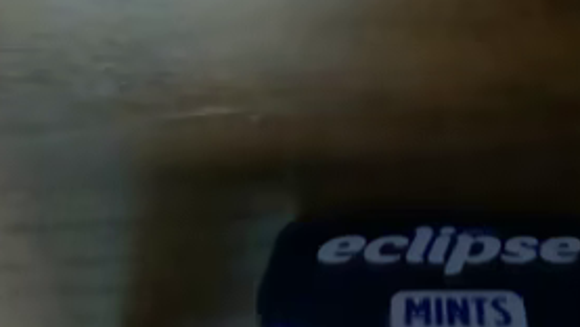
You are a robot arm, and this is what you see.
Query: Check whether the distance from the camera to pixel (x=344, y=204) is below 3.4 centimeters. Answer yes or no.
Result: no
Query: I'd like the distance from the camera to pixel (x=459, y=223).
Result: 8.0 centimeters
Query: Is distance camera to pixel (x=352, y=66) smaller than 16 centimeters? Answer yes or no.
Result: yes
Query: Estimate depth: pixel (x=516, y=256).
Result: 7.1 centimeters
Query: camera to pixel (x=476, y=110) distance pls
Result: 7.6 centimeters
Query: I'm wondering how far pixel (x=59, y=154) is from pixel (x=516, y=256).
Result: 5.4 centimeters
Query: Guess how far pixel (x=55, y=288) is from the lens.
Result: 9.5 centimeters
Query: Kindly provide the distance between pixel (x=344, y=204) and pixel (x=476, y=110).
Result: 2.0 centimeters
